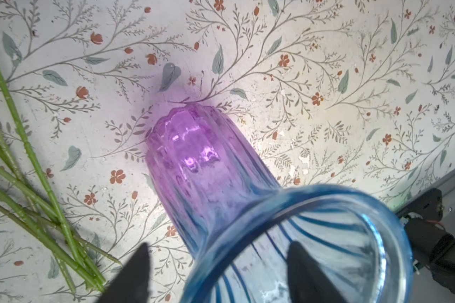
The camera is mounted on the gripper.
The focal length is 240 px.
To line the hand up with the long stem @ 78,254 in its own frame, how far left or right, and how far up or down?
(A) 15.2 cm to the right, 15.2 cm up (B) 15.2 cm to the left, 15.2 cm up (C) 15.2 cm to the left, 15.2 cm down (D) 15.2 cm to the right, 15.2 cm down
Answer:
C
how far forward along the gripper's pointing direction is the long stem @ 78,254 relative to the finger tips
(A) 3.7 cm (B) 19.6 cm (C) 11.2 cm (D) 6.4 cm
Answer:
C
